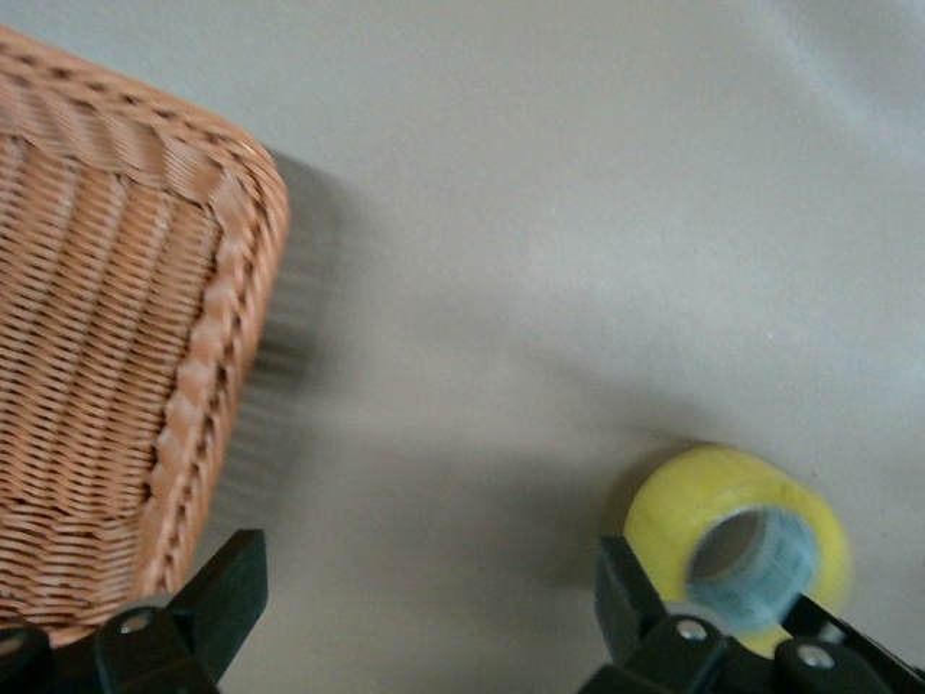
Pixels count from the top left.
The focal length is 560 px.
Operator: If the tape at (795, 553) switched sides relative to the gripper, would it end up on the camera's left? Format: JSON
Robot: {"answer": "yes"}
Operator: If something struck the tape at (795, 553) on its right as seen in the photo, would the tape at (795, 553) move toward the middle or the edge of the frame? Format: JSON
Robot: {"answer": "the middle"}
